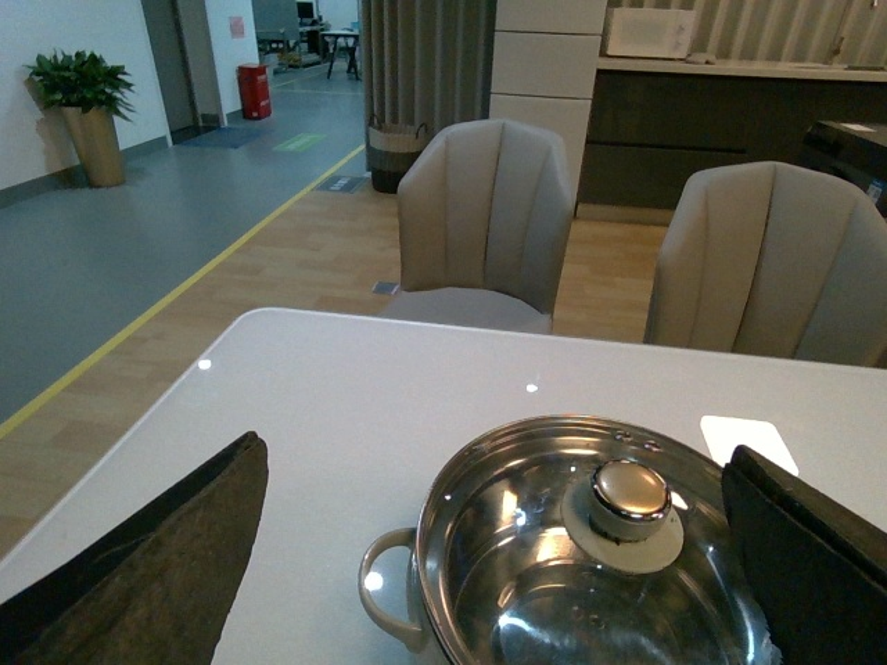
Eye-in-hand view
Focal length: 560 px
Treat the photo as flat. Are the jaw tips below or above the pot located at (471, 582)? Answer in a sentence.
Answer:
The jaw tips appear above the pot located at (471, 582) in the photo.
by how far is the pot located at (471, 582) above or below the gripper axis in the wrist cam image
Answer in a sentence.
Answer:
Viewed through the wrist-mounted camera, the pot located at (471, 582) is displaced vertically from the gripper's boresight by 10.4 inches down.
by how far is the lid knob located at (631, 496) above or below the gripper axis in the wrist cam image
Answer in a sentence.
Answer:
Viewed through the wrist-mounted camera, the lid knob located at (631, 496) is displaced vertically from the gripper's boresight by 6.1 inches down.
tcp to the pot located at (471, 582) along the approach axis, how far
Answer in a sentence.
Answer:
Along the gripper's pointing direction, the pot located at (471, 582) lies ahead of the fingertips by 6.6 inches.
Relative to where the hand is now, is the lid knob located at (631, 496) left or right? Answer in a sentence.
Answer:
Compared with the jaws, the lid knob located at (631, 496) is off to the right.
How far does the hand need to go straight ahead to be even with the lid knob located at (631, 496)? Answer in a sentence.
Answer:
Along where the gripper points, the separation between its tips and the lid knob located at (631, 496) is 5.5 inches.
